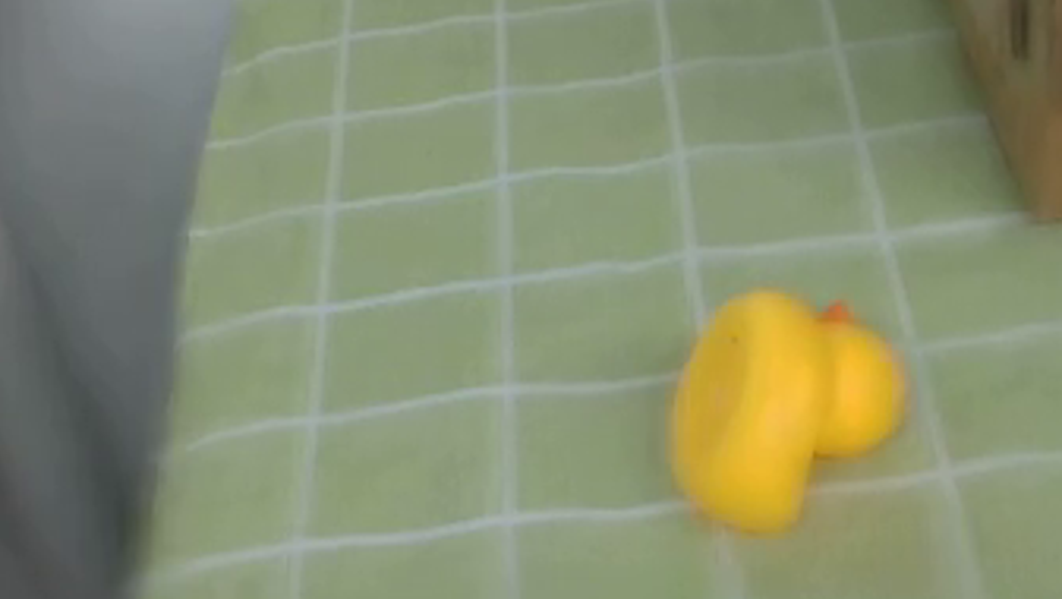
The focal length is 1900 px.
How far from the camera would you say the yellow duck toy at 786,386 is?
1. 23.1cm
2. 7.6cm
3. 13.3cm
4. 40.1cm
4
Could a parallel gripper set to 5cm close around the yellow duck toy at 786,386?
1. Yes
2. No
1
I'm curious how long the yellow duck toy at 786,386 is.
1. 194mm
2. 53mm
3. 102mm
2
